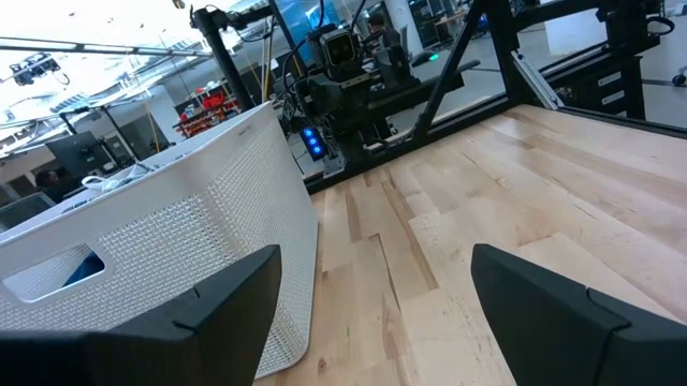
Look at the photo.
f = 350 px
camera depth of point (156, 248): 0.266 meters
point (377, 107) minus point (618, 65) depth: 0.337 meters
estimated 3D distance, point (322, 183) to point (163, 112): 4.508 meters
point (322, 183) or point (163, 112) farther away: point (163, 112)
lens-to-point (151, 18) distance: 4.248 meters
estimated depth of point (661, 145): 0.400 meters
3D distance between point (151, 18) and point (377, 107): 4.497 meters
